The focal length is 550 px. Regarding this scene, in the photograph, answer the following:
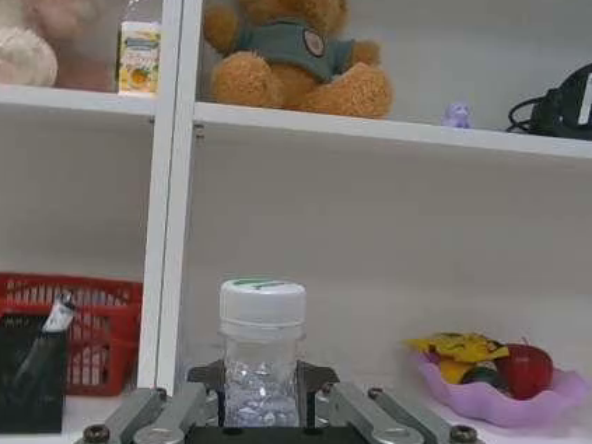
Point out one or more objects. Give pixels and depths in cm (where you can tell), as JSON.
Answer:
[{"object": "purple dish", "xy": [497, 381], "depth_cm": 71.0}, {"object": "small clear bottle", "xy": [259, 359]}]

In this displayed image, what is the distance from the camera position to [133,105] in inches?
21.12

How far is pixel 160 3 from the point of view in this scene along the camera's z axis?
0.628m

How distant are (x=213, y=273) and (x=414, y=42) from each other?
1.449ft

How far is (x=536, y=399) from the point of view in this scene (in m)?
0.662

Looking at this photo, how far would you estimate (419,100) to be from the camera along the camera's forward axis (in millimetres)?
830

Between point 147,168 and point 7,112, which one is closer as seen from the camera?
point 7,112

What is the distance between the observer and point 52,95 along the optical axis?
521 millimetres

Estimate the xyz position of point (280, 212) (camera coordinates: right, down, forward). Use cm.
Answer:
(-2.4, -1.3, 80.7)

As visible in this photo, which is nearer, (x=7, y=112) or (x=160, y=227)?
(x=160, y=227)

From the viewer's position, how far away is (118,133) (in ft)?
2.488

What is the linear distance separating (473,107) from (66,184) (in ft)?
1.973

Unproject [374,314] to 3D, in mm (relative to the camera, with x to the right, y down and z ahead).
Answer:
(116, 141, 840)

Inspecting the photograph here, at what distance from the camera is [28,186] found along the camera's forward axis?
74.7cm

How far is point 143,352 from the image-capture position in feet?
1.821

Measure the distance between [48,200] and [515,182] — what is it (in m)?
0.686

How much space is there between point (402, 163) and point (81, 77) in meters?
0.463

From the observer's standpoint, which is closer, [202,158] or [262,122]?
[262,122]
